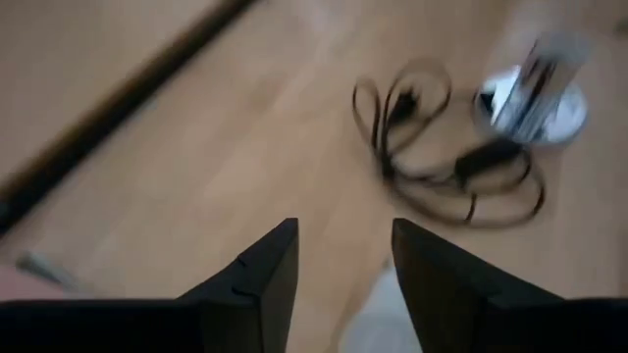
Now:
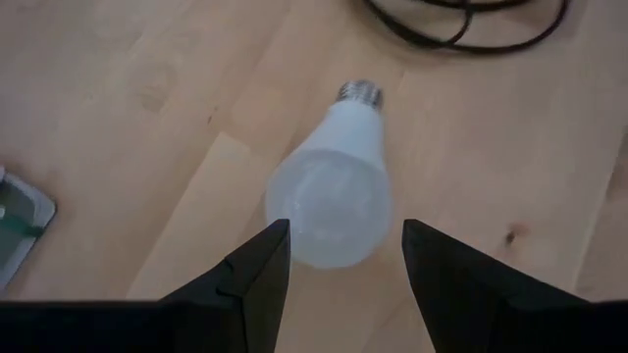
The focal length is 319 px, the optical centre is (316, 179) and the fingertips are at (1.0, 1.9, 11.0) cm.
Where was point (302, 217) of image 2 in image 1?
out of view
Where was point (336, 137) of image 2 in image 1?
[384, 299]
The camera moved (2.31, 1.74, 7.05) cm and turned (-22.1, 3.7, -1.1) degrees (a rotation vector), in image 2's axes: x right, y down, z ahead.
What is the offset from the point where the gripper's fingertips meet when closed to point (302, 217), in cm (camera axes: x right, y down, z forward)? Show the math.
Match in image 1: out of view, so can't triangulate
Depth by eye ≈ 12.1 cm
Right of the camera = (x − centre x) × depth / focal length = (302 − 316) × 12.1 / 319 = -0.5 cm
Down from the camera = (y − centre y) × depth / focal length = (217 − 179) × 12.1 / 319 = 1.4 cm
From the fingertips = (right, down, depth) − fingertips = (-0.5, 1.4, 12.1) − (1.0, 1.9, 11.0) = (-1.5, -0.5, 1.1) cm
If I closed now, would that point be between the fingertips? maybe
